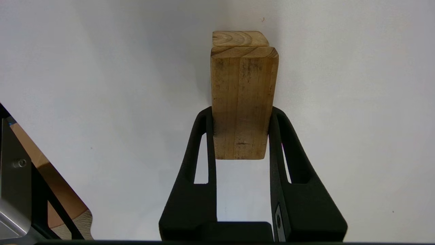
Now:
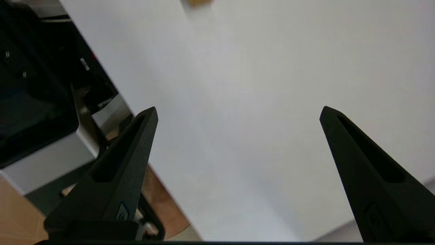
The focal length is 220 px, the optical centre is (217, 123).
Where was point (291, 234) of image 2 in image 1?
out of view
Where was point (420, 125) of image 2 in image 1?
out of view
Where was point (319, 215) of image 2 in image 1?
out of view
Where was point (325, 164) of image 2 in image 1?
out of view
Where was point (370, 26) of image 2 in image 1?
out of view
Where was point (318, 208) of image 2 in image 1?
out of view
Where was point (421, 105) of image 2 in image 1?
out of view
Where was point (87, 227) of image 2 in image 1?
on the gripper
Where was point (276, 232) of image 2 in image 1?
out of view
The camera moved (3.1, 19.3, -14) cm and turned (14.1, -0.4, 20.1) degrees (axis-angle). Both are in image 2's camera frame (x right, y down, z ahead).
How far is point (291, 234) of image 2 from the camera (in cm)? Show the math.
In image 1: out of view, so can't triangulate
Depth: about 54.2 cm
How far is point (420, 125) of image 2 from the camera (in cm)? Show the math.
In image 1: out of view, so can't triangulate
Depth: about 52.7 cm
